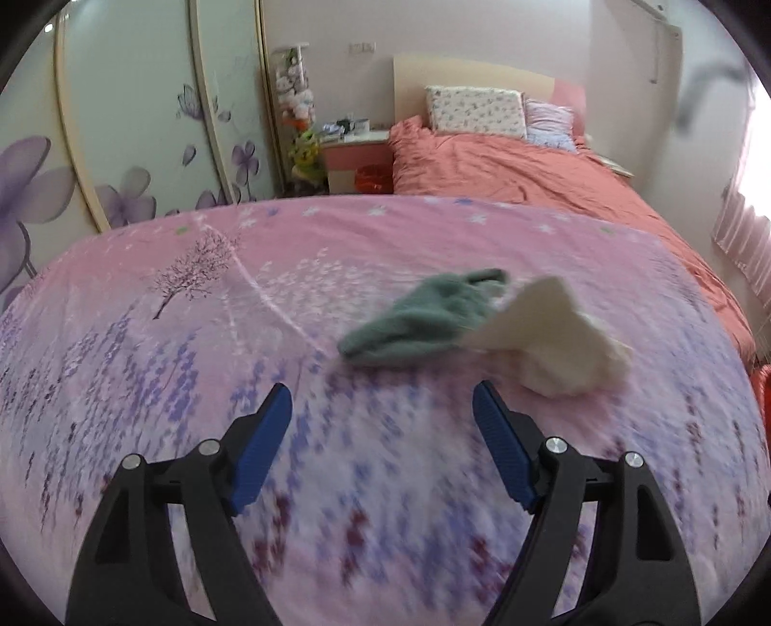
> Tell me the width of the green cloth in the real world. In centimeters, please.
4.3 centimetres
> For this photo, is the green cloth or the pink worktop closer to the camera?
the green cloth
